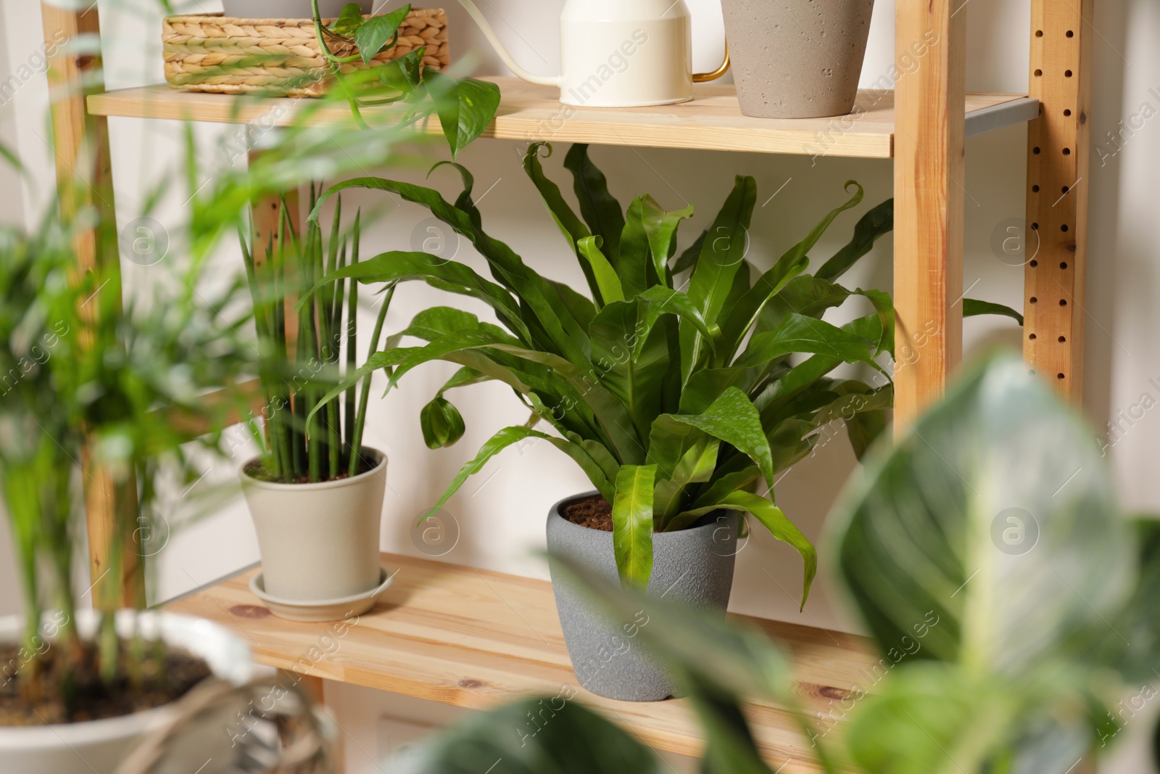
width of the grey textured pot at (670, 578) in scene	0.18 metres
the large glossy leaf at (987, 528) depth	0.75 metres
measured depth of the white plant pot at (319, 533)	1.61 metres
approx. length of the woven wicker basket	0.24 metres
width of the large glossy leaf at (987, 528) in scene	0.13 metres
